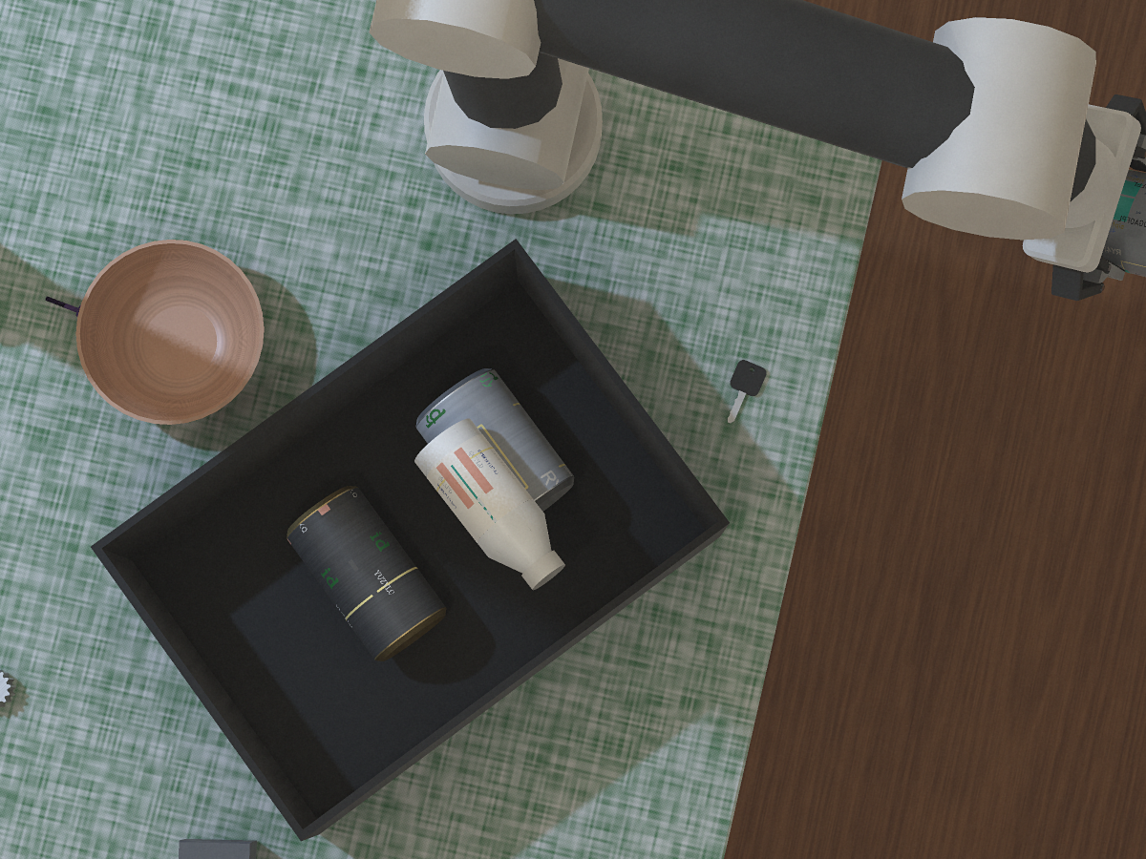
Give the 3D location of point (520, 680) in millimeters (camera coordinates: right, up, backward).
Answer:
(-38, -182, -1703)

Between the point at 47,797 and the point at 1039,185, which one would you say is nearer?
the point at 1039,185

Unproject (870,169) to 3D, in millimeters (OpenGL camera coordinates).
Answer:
(234, 205, -1841)

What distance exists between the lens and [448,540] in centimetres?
180.0

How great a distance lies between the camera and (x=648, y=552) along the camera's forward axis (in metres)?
1.80

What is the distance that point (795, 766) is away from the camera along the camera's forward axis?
8.889 ft

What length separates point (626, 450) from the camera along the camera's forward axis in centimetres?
180.9

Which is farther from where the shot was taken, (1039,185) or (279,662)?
(279,662)

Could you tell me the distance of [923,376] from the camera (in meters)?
2.77

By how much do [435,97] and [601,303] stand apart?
0.20 metres

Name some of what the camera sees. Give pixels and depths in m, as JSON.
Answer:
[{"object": "bottle", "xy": [490, 502], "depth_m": 1.680}, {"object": "bowl", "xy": [170, 331], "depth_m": 1.820}]

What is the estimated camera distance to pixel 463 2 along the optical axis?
1.40 meters

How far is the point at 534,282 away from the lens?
173.3 centimetres

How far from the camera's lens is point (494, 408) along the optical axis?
1.74 metres

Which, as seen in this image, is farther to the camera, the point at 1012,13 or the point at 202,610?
the point at 1012,13

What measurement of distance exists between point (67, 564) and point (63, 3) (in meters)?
0.45

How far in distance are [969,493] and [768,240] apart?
99.5 centimetres

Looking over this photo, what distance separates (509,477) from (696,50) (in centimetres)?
38.7
